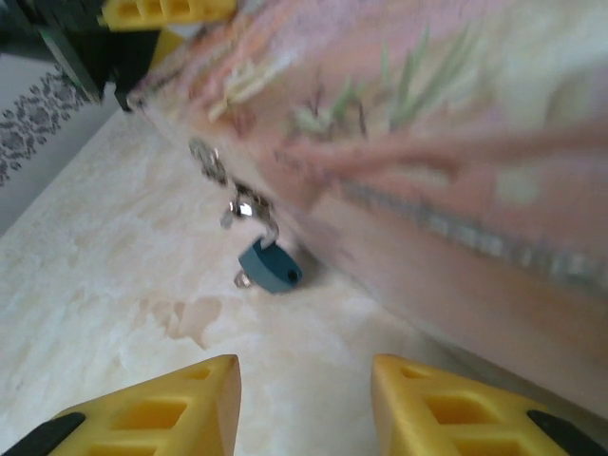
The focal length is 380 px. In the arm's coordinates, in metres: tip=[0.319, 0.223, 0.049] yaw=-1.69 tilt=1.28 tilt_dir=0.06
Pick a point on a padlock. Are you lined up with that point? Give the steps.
Padlock: at (269, 266)
Where the gripper would land if lowered straight down: (373, 419)
Error right in the picture ≈ -0.026 m
Error up in the picture ≈ 0.055 m
Picture right, in the arm's axes = (cos(yaw), sin(yaw)) = (cos(-1.69), sin(-1.69)) = (-0.119, -0.993)
Picture up, in the arm's axes = (-sin(yaw), cos(yaw)) = (0.993, -0.119)
Move = error right × picture right + error up × picture up = -0.026 × (-0.119, -0.993) + 0.055 × (0.993, -0.119) = (0.058, 0.019) m
Target = tip + move = (0.319, 0.223) + (0.058, 0.019) = (0.377, 0.242) m
Distance to move = √(0.058² + 0.019²) = 0.061 m
Lined up (within 0.02 m)? 0.061 ≥ 0.02, so no
